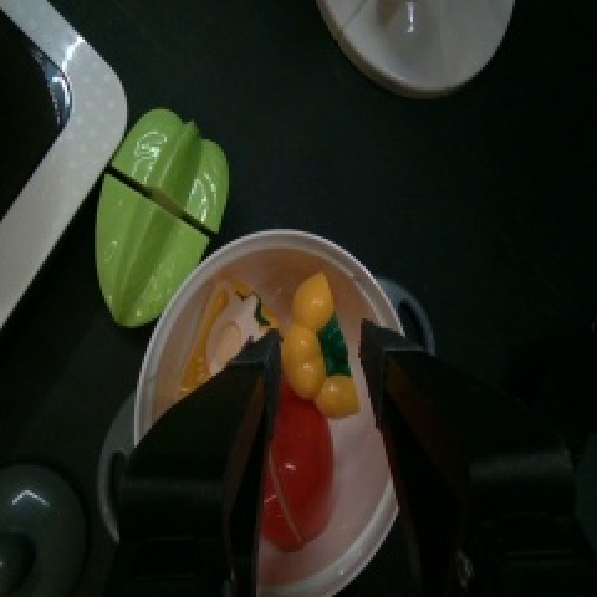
Operator: The spot at (63, 411) or the spot at (461, 167), which one's closer?
Robot: the spot at (63, 411)
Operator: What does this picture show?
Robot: A pair of dark gripper jaws is held over a white oval container of colourful toy food on a dark surface.
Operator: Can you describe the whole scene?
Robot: A pale oval container with grey handles sits on a dark surface, holding red, yellow and green plastic toy food pieces. A green toy fruit with a split across it lies outside the container, near a white-rimmed item at the left edge. Part of a pale round object is at the top, a grey rounded object is at the lower left, and black gripper jaws reach in from the bottom.
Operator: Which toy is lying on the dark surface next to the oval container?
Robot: The green, ridged toy fruit is next to the oval container.
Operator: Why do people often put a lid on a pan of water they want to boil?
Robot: A lid keeps heat in, so the water boils faster.
Operator: Give me the depth of the point at (493, 205).
Robot: approximately 0.227 m
Operator: how far away is the point at (493, 205) from the spot at (63, 411)
Robot: approximately 0.242 m
